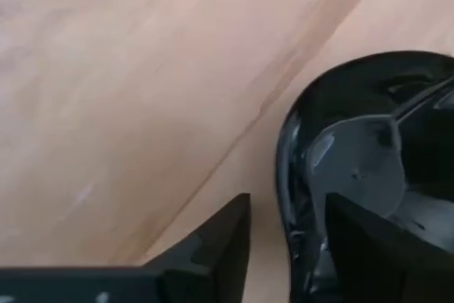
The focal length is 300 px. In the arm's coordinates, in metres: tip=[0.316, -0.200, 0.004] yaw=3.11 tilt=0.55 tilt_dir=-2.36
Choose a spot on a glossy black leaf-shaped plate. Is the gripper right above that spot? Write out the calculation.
Glossy black leaf-shaped plate: pixel (382, 163)
Going straight down, the gripper lands at: (290, 209)
Offset right in the image ≈ 0.024 m
Offset up in the image ≈ 0.016 m
Image right, in the arm's axes = (cos(yaw), sin(yaw)) = (cos(3.11), sin(3.11)) = (-1.000, 0.032)
Image up, in the arm's axes = (-sin(yaw), cos(yaw)) = (-0.032, -1.000)
Move = offset right × image right + offset up × image up = 0.024 × (-1.000, 0.032) + 0.016 × (-0.032, -1.000) = (-0.025, -0.015) m
New position = tip + move = (0.316, -0.200) + (-0.025, -0.015) = (0.291, -0.215) m
Distance to move = √((-0.025)² + (-0.015)²) = 0.029 m
Lined up (within 0.02 m)? 0.029 ≥ 0.02, so no
